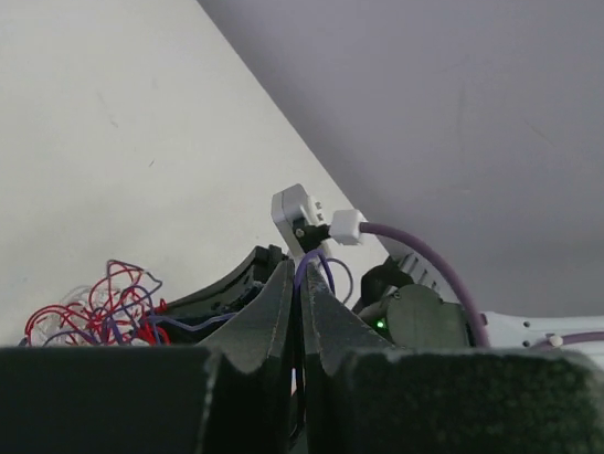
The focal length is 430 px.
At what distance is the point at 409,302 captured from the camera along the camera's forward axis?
0.295m

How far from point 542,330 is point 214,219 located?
0.405m

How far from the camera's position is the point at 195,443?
3.5 cm

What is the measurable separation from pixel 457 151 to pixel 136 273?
1.699 ft

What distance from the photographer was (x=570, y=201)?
65.1cm

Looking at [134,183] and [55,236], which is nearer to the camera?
[55,236]

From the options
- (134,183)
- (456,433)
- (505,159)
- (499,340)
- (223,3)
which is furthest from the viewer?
(223,3)

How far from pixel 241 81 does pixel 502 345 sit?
576 millimetres

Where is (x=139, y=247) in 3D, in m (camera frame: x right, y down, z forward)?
(-0.193, 0.024, 0.510)

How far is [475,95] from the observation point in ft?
2.123

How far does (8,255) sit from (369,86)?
566mm

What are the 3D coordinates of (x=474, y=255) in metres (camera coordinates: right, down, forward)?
(0.307, 0.051, 0.784)

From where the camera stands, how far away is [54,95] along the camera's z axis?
51.4 cm

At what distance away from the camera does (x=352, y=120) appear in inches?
30.30

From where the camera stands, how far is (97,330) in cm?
44.3

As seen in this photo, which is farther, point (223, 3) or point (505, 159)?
point (223, 3)

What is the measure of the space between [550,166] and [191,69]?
1.851 feet

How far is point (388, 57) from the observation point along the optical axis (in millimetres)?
685

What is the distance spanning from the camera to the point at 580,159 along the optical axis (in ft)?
2.019

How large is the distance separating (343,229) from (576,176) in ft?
1.693

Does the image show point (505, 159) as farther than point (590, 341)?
Yes

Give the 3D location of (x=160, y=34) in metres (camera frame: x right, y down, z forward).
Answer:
(-0.219, -0.296, 0.658)

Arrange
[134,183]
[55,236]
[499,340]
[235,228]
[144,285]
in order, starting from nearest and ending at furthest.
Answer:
[499,340], [55,236], [144,285], [134,183], [235,228]
